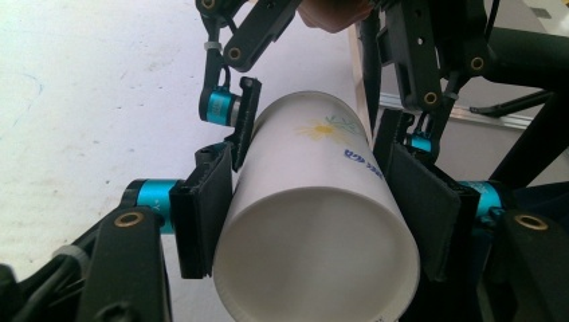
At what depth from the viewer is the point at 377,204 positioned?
69 millimetres

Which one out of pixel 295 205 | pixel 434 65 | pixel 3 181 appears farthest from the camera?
pixel 3 181

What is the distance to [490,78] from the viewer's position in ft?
0.948

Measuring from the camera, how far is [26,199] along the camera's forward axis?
0.684 feet

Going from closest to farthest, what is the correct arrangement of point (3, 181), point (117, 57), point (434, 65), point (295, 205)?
point (295, 205) < point (434, 65) < point (3, 181) < point (117, 57)

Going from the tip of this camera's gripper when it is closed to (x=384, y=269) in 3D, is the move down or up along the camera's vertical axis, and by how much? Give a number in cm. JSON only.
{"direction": "down", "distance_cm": 2.1}

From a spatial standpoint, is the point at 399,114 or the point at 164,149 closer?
the point at 399,114

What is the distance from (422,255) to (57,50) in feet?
1.304

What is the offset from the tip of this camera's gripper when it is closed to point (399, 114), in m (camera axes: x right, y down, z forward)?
(0.043, -0.029, 0.021)

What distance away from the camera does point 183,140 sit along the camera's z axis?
0.250 m

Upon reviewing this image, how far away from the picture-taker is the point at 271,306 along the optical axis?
0.081 meters

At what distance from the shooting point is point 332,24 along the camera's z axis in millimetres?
163

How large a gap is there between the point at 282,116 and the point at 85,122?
0.739ft

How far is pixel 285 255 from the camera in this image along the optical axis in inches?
2.98

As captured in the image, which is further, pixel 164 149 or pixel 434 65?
pixel 164 149

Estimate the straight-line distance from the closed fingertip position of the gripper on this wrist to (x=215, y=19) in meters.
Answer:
0.075

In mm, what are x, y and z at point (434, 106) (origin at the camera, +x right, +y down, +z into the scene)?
(61, -22, 118)

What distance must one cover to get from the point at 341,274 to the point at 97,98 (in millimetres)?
289

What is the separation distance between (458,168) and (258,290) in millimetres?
1113

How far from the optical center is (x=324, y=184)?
0.069m

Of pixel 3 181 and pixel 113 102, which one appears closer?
pixel 3 181

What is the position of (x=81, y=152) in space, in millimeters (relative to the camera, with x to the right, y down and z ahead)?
(-166, -7, 236)

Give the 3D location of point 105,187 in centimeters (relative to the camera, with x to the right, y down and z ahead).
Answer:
(-13.5, 2.0, 21.8)

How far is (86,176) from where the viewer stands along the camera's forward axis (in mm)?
223

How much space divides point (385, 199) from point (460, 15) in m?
0.089

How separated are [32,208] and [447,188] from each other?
257 millimetres

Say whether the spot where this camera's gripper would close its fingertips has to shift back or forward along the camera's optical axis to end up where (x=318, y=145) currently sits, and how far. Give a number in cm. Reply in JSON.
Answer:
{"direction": "back", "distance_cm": 2.8}
